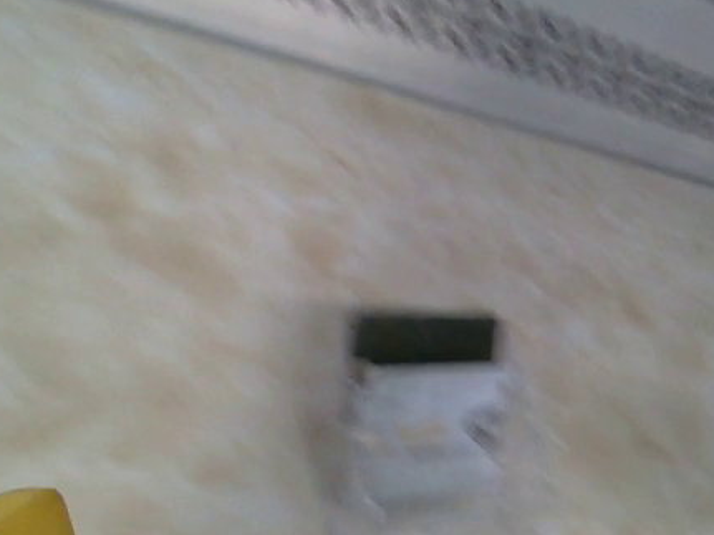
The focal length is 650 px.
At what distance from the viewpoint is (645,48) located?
0.65 metres

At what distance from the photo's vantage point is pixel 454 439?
329mm

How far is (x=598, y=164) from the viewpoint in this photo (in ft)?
2.23

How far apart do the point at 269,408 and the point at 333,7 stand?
0.38 meters

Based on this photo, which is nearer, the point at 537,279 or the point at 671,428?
the point at 671,428

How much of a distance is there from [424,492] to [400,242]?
19.5 cm

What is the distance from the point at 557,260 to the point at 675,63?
295 millimetres

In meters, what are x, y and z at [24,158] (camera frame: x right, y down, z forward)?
(-0.193, -0.063, 0.389)

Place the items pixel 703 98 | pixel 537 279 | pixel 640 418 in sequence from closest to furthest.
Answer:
1. pixel 640 418
2. pixel 537 279
3. pixel 703 98

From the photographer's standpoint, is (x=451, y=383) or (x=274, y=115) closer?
(x=451, y=383)

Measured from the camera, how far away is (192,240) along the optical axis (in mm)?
398

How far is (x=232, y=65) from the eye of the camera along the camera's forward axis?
0.53 meters

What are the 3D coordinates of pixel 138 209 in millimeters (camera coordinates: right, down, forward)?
(-130, -34, 397)

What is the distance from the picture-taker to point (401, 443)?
316 mm

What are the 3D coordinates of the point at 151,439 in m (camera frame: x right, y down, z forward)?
(-0.097, 0.081, 0.309)

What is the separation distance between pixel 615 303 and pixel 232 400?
1.114 feet

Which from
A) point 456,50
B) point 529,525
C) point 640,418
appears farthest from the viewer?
point 456,50

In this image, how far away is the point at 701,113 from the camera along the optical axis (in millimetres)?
723

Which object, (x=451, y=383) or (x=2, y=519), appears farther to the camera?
(x=451, y=383)

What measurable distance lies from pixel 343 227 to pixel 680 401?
11.31 inches

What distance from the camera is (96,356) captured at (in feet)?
1.07

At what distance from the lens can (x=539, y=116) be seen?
27.32 inches

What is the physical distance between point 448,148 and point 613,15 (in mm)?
216
